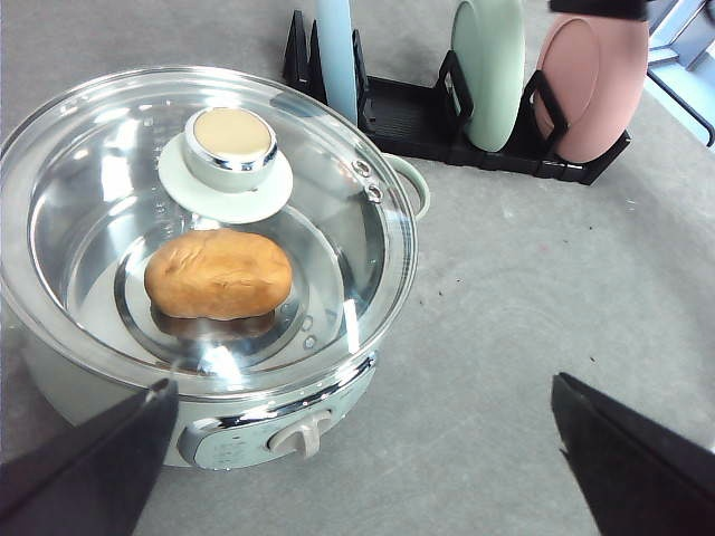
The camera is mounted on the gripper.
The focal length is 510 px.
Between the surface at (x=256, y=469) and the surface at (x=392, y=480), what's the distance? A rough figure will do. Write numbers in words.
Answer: one hundred one millimetres
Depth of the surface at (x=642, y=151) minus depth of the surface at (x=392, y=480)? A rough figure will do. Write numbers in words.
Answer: three hundred eighty-seven millimetres
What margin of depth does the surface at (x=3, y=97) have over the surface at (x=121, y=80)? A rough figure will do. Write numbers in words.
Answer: one hundred forty millimetres
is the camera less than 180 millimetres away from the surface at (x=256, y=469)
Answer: no
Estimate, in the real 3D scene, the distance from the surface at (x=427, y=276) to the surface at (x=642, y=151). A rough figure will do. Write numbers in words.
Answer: four hundred seventy-eight millimetres
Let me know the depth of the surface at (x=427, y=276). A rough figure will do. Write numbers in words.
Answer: five hundred three millimetres
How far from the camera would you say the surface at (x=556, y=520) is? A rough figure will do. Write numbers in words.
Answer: four hundred two millimetres
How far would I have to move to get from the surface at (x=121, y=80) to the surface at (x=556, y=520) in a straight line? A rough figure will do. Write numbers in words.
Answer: four hundred forty-nine millimetres
